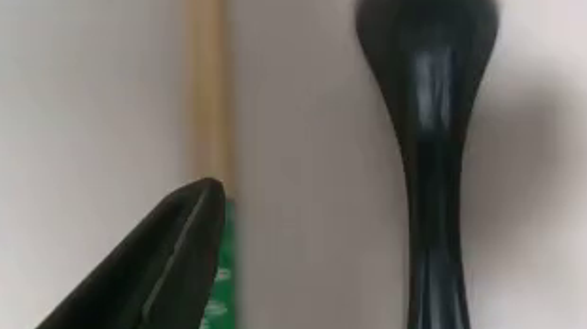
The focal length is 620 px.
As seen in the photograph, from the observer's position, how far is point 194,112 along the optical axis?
0.223 meters

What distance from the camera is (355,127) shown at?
21.3 cm

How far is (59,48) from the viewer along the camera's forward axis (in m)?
0.233

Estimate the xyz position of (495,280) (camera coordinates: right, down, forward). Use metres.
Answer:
(0.066, 0.038, 0.195)

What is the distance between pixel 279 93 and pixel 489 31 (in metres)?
0.074

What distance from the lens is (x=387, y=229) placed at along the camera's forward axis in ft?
0.673

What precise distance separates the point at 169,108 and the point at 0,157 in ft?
0.191

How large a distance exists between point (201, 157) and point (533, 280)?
0.389ft

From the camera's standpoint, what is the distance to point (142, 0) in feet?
0.761

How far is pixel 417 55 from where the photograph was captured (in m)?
0.186

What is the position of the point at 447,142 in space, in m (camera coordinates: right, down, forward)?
(0.047, -0.007, 0.185)

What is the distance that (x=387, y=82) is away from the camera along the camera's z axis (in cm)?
19.5

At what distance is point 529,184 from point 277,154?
0.282ft

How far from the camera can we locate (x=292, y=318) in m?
0.206

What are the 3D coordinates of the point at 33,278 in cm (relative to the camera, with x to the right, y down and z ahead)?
(-8.5, 3.9, 22.3)

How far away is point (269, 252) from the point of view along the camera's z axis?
0.692 feet

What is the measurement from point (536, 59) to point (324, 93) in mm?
74

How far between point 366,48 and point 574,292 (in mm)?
106
